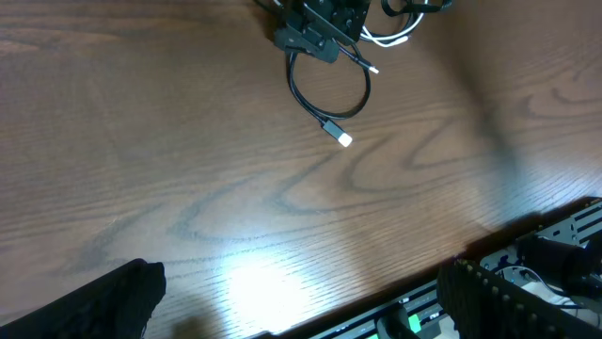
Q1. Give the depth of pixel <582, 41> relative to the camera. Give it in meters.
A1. roughly 0.528 m

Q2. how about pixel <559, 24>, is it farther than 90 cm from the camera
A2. no

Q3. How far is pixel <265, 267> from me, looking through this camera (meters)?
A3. roughly 0.372 m

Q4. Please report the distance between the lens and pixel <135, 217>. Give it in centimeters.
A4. roughly 33.0 cm

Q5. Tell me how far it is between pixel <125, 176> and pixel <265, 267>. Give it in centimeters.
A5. roughly 18.9 cm

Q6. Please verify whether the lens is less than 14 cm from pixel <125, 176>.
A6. no

